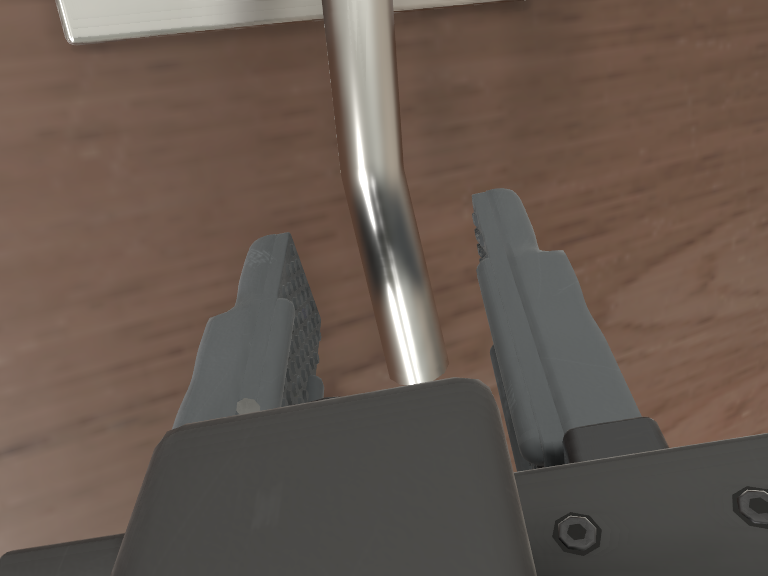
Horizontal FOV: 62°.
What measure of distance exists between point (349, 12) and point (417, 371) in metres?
0.086

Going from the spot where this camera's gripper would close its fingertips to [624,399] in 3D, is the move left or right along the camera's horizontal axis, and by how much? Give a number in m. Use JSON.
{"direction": "right", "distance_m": 0.032}

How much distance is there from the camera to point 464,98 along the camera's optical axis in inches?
8.67

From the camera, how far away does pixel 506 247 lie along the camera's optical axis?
0.126m

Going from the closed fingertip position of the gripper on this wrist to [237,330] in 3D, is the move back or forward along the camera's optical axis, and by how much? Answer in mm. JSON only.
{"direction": "back", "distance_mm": 36}

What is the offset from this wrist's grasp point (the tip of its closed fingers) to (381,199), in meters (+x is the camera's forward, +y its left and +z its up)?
(-0.013, 0.002, 0.013)

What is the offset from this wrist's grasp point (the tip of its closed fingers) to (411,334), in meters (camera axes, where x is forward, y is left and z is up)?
(0.002, -0.005, -0.018)

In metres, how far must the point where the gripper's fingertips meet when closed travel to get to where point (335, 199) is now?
0.058

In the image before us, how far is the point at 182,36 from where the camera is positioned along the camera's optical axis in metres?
0.179

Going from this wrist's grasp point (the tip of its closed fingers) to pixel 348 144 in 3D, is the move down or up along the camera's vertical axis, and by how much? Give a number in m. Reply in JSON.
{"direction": "up", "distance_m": 0.025}

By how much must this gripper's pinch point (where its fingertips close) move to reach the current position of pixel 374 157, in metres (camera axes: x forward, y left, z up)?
(-0.017, 0.004, 0.022)

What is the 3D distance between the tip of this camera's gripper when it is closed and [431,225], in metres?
0.071

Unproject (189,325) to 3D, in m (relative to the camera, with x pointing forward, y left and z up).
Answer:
(0.197, 0.060, -0.012)

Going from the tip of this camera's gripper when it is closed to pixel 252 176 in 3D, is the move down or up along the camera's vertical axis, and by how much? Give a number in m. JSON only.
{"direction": "up", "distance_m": 0.027}

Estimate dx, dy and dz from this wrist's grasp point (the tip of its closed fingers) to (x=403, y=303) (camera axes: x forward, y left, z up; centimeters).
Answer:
(-0.2, -0.3, -1.1)

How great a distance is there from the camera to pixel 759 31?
27.2 centimetres

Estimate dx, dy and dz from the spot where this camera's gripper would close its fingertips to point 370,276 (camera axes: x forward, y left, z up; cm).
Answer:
(-0.2, 0.5, -0.4)

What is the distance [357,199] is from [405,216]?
12 mm

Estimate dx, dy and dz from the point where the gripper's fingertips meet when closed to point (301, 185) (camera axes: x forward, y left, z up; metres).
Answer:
(0.045, 0.028, 0.026)
